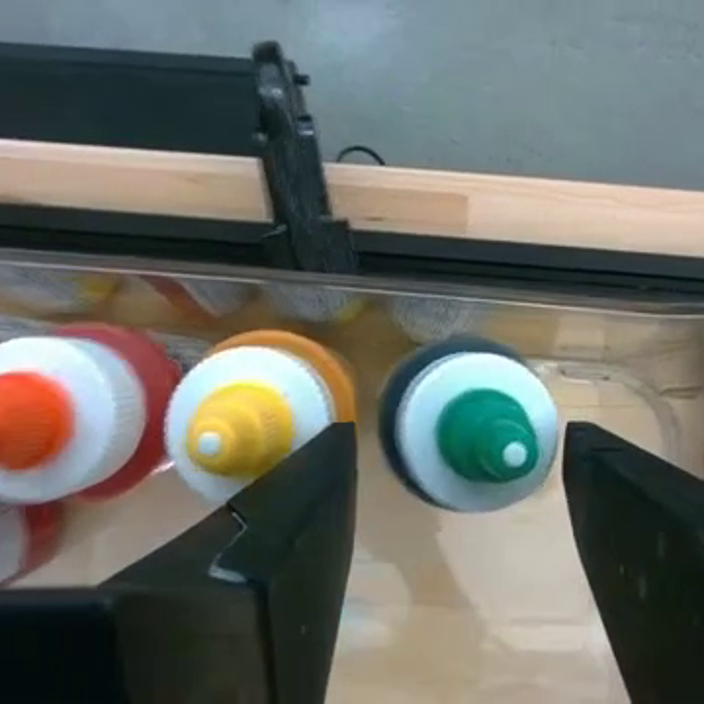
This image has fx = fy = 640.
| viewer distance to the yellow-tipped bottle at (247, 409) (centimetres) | 9.5 |
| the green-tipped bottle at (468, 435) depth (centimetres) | 9.7 |
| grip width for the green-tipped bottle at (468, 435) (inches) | 0.6 |
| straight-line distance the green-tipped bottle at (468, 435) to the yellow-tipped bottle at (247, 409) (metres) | 0.033 |
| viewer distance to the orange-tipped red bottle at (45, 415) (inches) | 3.7 |
